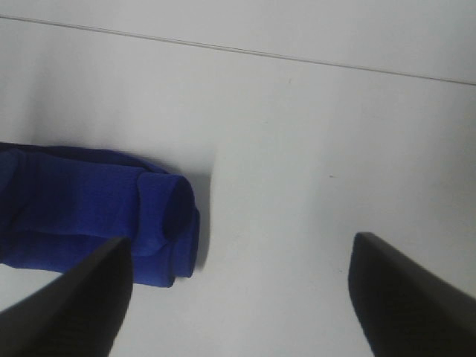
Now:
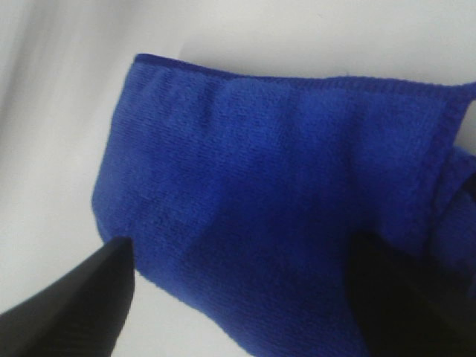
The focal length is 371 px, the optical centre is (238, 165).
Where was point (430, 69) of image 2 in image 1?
[165, 129]
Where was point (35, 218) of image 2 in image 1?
out of view
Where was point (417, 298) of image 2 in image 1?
on the gripper
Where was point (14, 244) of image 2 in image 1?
out of view
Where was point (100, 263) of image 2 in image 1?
on the gripper
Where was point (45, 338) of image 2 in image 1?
on the gripper
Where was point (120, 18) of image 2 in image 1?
out of view
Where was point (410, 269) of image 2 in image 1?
on the gripper
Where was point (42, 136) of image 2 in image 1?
out of view
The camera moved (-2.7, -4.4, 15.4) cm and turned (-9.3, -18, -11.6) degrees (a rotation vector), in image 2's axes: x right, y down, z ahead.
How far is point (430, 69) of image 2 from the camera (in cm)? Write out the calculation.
Match in image 1: (165, 129)
Lens distortion: small
With the camera's turn undone = (165, 129) rotated by (9.3, 18, 11.6) degrees = (297, 65)
Disparity in x = 297 - 430 = -133 px
Pixels from centre = 297 - 238 = 59 px
Depth = (focal length * move right - pixels from centre * move ahead) / disparity = (371 * (-2.7) - 59 * 15.4) / (-133) = (-1001.7 - 908.6) / (-133) = -1910.3 / (-133) = 14.4 cm
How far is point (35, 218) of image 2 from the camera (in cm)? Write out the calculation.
Match in image 1: out of view, so can't triangulate
Depth by eye ≈ 25.2 cm
